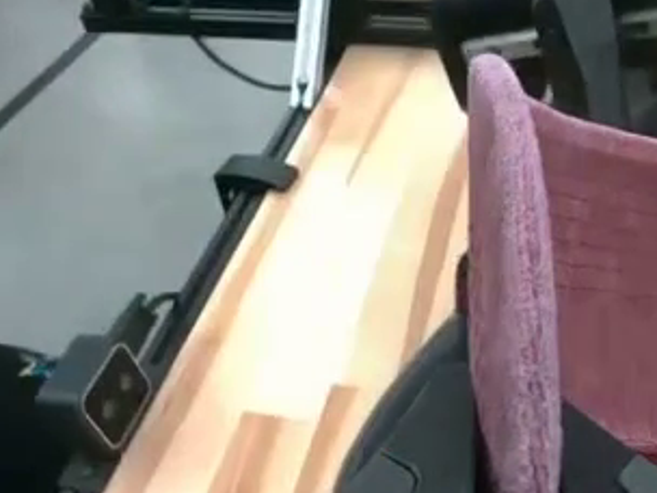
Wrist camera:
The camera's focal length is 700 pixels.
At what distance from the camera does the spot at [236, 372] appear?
The camera is 41.3 cm from the spot at [236, 372].

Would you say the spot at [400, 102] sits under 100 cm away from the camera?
Yes

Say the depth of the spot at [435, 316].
42.1 cm.

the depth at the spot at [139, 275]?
The camera is 172.2 cm from the spot at [139, 275].

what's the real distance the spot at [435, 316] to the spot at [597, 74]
They're about 21.3 cm apart.

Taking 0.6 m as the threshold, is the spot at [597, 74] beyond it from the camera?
No

